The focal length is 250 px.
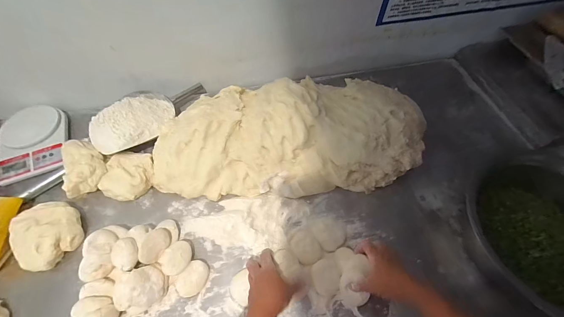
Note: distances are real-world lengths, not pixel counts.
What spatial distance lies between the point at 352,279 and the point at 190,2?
81.9 centimetres

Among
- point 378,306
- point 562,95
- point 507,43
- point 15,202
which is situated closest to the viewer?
point 378,306

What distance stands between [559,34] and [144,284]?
1.155 meters

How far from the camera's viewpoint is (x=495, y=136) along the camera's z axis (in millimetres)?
705

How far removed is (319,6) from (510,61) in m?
0.626

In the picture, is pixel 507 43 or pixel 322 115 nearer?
pixel 322 115

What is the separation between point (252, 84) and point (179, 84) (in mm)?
225

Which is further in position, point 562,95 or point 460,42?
point 460,42

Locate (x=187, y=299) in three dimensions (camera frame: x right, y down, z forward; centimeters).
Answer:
(-18.4, 27.4, 48.8)

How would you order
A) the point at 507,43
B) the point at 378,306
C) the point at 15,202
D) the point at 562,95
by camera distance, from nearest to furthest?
the point at 378,306
the point at 15,202
the point at 562,95
the point at 507,43

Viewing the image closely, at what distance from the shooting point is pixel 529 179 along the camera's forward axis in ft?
1.924

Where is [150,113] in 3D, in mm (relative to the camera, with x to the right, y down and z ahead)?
(-337, -115, 646)

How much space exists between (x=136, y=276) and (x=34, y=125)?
527 millimetres

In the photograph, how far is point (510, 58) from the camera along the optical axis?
2.535 ft

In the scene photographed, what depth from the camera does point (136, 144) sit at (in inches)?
24.00

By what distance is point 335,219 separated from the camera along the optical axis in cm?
58.1

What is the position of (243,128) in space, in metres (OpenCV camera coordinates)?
(-0.088, -0.070, 0.575)

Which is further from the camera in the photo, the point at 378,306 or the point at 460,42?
the point at 460,42

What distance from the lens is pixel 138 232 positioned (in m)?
0.507

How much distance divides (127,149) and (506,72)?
111.5cm

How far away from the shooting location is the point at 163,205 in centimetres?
59.1

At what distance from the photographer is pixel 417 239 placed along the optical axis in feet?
1.881

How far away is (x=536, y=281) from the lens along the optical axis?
0.485 metres
